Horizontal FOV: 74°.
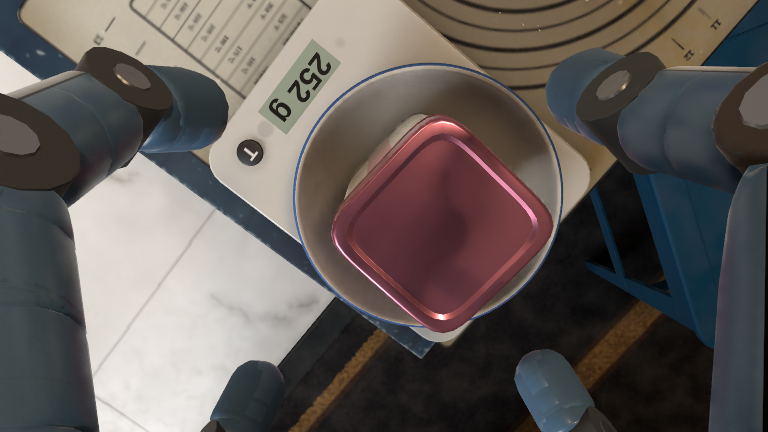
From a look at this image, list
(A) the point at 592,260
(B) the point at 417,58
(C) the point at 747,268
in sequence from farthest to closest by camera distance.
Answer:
(A) the point at 592,260, (B) the point at 417,58, (C) the point at 747,268

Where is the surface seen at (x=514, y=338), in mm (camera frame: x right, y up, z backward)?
(213, -200, -837)

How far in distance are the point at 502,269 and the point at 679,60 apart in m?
0.24

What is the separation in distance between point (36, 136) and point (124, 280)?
2.753ft

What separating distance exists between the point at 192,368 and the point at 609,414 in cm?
70.2

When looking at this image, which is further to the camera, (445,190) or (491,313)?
(491,313)

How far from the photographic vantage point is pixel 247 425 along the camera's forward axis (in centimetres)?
17.9

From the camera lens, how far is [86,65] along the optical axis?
0.347 feet

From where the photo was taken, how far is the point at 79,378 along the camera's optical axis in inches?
2.42

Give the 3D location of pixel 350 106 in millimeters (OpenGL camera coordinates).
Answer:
(-19, 62, -292)

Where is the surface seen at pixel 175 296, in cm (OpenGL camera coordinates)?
(-33.8, -13.0, -83.2)

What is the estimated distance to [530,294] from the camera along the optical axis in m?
0.82

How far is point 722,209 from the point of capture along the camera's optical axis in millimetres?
490

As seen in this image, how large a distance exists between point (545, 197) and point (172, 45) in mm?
267

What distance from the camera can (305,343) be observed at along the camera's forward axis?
84.2 cm

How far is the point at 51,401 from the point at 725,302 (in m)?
0.08

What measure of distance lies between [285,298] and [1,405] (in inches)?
31.38

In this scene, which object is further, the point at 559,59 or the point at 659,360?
the point at 659,360

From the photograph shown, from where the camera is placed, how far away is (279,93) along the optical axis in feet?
1.12

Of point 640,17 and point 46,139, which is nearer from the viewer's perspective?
point 46,139

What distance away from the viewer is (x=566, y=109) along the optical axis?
130 millimetres

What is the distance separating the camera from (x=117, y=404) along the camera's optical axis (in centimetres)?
87.1

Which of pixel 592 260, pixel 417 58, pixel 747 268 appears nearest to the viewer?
pixel 747 268
